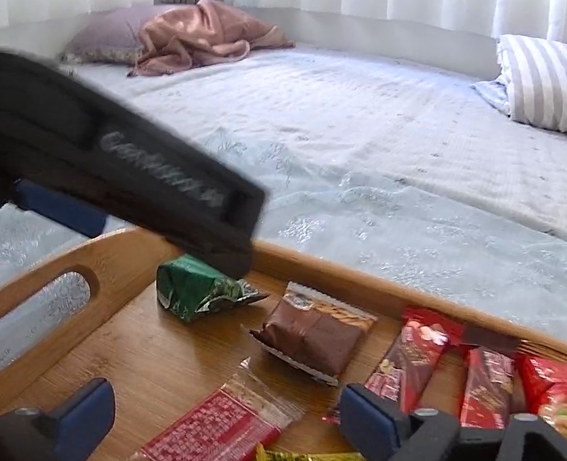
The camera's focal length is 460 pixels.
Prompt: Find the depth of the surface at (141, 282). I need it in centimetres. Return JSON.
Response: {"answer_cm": 25.9}

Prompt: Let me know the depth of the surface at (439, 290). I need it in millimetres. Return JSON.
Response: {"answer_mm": 295}

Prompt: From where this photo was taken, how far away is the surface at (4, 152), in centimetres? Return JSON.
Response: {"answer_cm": 9.3}

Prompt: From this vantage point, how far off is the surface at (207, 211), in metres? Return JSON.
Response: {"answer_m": 0.118}

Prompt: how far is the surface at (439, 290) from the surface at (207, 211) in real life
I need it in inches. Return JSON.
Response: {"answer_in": 8.7}

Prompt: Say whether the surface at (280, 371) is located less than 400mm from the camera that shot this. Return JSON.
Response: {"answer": true}

